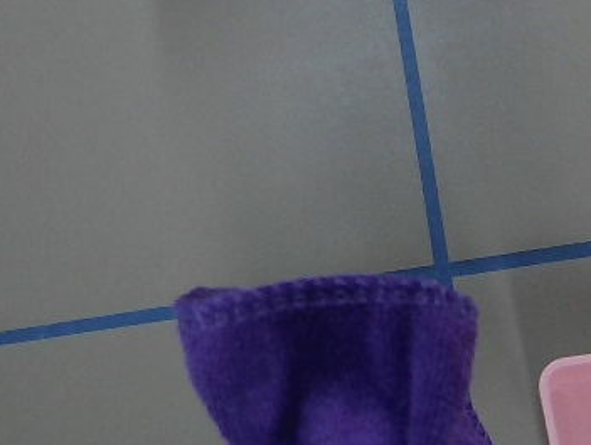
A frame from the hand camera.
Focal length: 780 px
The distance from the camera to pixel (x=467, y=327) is 134 mm.
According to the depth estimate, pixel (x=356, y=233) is 537 mm from the camera.
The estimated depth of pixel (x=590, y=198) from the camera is 507 mm.
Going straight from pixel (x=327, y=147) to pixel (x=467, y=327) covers 427 mm.
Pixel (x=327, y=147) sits 555 mm from the camera.
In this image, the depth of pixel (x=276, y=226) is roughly 551 mm.
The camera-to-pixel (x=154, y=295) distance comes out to 561 mm.
